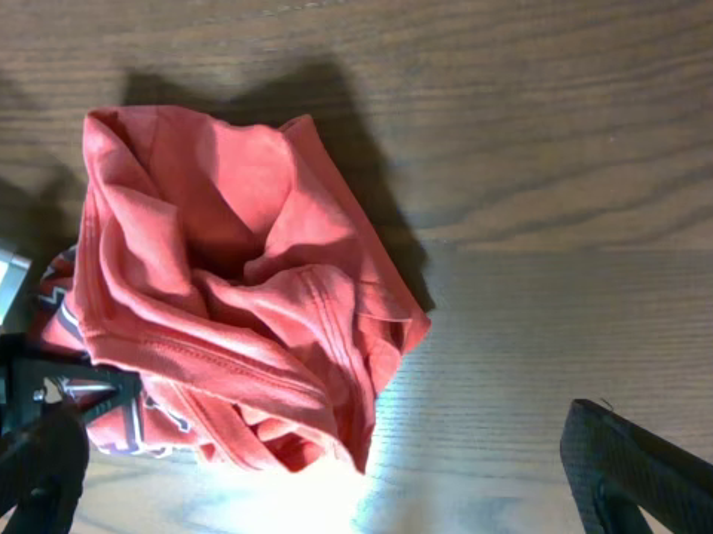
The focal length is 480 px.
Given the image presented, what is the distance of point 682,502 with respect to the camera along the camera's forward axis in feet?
0.218

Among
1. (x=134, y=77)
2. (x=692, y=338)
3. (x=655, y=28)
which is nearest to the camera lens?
(x=655, y=28)

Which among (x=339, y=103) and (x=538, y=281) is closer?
(x=339, y=103)

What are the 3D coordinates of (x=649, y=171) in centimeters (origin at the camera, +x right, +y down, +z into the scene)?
(15.3, -5.0, 26.3)

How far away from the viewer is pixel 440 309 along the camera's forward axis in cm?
29.9

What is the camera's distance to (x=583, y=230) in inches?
10.88

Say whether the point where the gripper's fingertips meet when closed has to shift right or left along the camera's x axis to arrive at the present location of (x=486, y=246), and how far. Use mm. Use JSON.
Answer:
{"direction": "right", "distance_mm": 81}

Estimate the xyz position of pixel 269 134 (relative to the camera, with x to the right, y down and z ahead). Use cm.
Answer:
(-4.7, -7.2, 25.8)

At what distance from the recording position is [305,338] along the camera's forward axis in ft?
0.844

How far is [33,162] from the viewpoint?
0.285 meters

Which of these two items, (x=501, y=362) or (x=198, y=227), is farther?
(x=501, y=362)

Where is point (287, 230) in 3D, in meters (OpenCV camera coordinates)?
(-0.038, -0.020, 0.262)

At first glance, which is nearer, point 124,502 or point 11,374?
point 11,374

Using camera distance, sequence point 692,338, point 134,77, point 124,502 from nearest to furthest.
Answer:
point 134,77 → point 692,338 → point 124,502

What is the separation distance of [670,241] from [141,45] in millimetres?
311

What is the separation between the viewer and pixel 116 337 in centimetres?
23.0

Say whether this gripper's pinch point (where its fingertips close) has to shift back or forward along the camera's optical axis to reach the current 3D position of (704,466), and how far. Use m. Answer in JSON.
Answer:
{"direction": "back", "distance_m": 0.024}

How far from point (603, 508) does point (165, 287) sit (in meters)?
0.207

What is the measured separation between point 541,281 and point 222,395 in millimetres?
190

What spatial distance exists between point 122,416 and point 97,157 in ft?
0.503

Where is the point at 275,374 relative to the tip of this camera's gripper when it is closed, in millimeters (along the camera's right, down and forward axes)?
(-35, 22, 154)

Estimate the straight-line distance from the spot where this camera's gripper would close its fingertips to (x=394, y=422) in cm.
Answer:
24.7

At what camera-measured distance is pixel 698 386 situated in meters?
0.303

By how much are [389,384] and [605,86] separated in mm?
209

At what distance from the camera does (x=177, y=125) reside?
25.7 centimetres

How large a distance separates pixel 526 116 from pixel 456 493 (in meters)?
0.254

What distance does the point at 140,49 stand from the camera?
0.850 ft
